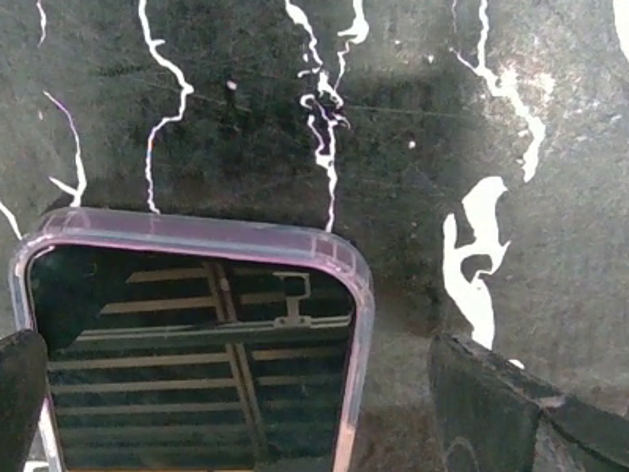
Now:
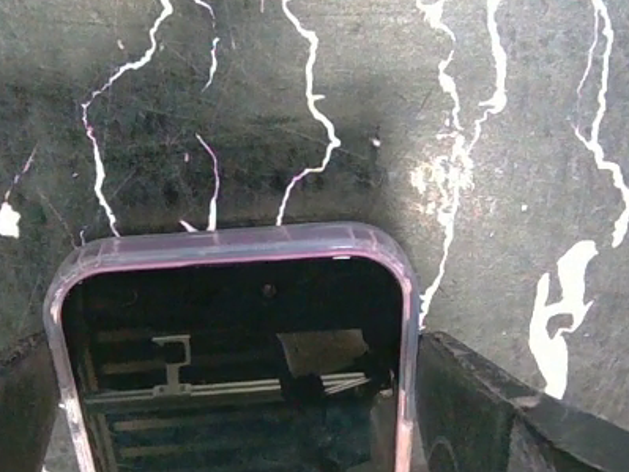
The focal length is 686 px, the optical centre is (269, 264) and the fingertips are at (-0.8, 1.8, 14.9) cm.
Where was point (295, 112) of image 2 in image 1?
[138, 60]
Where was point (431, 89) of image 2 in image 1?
[279, 22]
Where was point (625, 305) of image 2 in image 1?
[549, 244]
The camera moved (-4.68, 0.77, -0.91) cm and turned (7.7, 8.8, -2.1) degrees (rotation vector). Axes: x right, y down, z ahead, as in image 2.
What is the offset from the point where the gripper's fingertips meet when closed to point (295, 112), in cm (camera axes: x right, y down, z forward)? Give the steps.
Match in image 1: (138, 60)
Lens distortion: small
Without the rotation = (138, 60) rotated by (-7.7, -8.8, 2.1) degrees = (37, 144)
Shift in x = 37 - 295 = -258 px
Pixels from centre = 37 - 269 = -232 px
Depth = (focal length * move right - pixels from centre * move ahead) / shift = (686 * (-4.68) - (-232) * (-0.91)) / (-258) = (-3210.48 - 211.12) / (-258) = -3421.6 / (-258) = 13.3 cm
Right of the camera = (x - centre x) * depth / focal length = (295 - 269) * 13.3 / 686 = 0.5 cm
Down from the camera = (y - centre y) * depth / focal length = (112 - 264) * 13.3 / 686 = -2.9 cm
From the fingertips = (right, down, depth) - fingertips = (0.5, -2.9, 13.3) - (-0.8, 1.8, 14.9) = (1.3, -4.7, -1.6) cm
Between the fingers? no
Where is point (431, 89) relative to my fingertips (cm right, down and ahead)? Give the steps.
Match in image 1: (279, 22)
Lens distortion: small
Without the rotation = (279, 22) rotated by (-7.7, -8.8, 2.1) degrees = (181, 119)
Shift in x = 181 - 431 = -250 px
Pixels from centre = 181 - 269 = -88 px
Depth = (focal length * move right - pixels from centre * move ahead) / shift = (686 * (-4.68) - (-88) * (-0.91)) / (-250) = (-3210.48 - 80.08) / (-250) = -3290.56 / (-250) = 13.2 cm
Right of the camera = (x - centre x) * depth / focal length = (431 - 269) * 13.2 / 686 = 3.1 cm
Down from the camera = (y - centre y) * depth / focal length = (89 - 264) * 13.2 / 686 = -3.4 cm
From the fingertips = (right, down, depth) - fingertips = (3.1, -3.4, 13.2) - (-0.8, 1.8, 14.9) = (3.9, -5.2, -1.7) cm
Between the fingers? no
